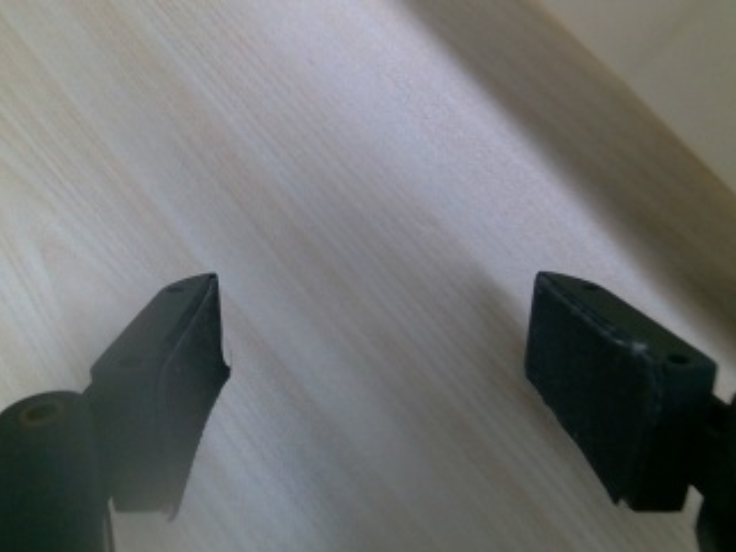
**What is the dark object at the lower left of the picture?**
It is one of the gripper's fingers.

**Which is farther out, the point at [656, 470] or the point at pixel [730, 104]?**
the point at pixel [730, 104]

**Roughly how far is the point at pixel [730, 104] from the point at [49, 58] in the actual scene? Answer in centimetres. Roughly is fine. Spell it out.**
nineteen centimetres

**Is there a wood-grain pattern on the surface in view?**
Yes, there is.

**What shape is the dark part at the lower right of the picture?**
It is a chunky block with angled sides and a tapered end.

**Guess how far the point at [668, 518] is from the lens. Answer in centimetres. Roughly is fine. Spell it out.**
twelve centimetres

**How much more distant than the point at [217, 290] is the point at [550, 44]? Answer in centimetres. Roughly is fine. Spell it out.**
three centimetres

